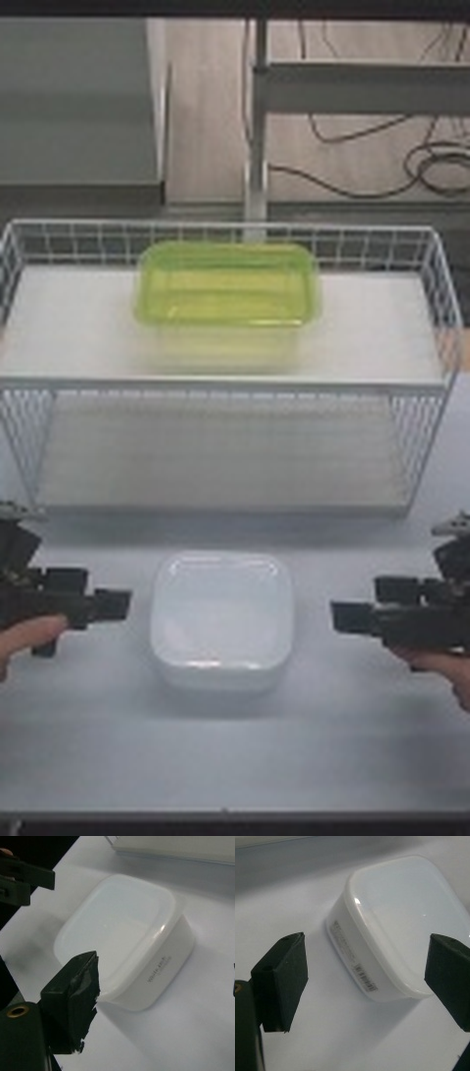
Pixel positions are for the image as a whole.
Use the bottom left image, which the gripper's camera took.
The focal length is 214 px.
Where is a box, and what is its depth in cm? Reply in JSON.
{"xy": [124, 936], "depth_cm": 18.3}
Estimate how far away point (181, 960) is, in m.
0.210
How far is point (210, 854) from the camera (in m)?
0.246
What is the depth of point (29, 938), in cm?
40.2
